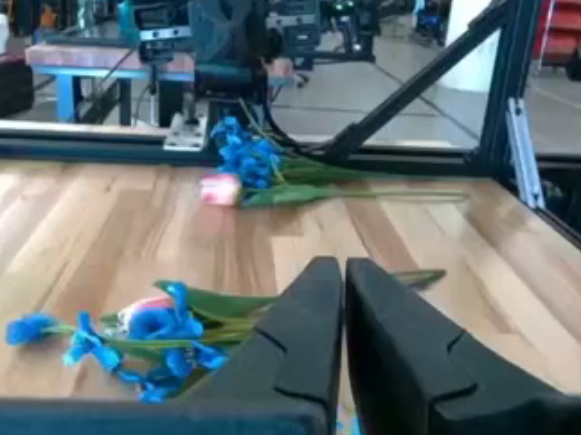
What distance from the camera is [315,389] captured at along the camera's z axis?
6.2cm

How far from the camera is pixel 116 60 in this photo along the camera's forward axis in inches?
71.42

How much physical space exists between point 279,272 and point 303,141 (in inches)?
12.69

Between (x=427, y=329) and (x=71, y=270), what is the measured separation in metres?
0.472

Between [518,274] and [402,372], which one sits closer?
[402,372]

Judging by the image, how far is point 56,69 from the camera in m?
1.782

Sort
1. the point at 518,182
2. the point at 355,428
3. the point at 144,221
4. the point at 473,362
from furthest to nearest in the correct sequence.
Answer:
the point at 518,182 → the point at 144,221 → the point at 355,428 → the point at 473,362

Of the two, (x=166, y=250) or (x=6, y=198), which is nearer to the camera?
(x=166, y=250)

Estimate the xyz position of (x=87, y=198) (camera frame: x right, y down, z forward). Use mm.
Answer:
(-223, -21, 642)

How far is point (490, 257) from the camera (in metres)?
0.575

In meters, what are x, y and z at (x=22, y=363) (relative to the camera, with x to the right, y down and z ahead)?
(-0.174, 0.095, 0.384)

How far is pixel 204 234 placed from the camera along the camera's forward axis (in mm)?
580

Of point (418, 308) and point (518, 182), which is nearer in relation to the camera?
point (418, 308)

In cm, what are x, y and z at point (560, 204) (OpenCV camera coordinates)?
(38.3, -2.0, 82.2)

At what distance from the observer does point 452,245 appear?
0.596 m

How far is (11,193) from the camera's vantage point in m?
0.644

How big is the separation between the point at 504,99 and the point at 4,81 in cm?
353.5

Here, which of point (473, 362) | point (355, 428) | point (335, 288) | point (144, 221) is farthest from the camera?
point (144, 221)

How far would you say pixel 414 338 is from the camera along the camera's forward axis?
7.4 centimetres

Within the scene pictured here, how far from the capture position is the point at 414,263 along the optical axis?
0.552 meters

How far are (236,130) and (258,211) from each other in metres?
0.126

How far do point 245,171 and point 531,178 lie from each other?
0.359 metres

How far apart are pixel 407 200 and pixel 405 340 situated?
0.642 m
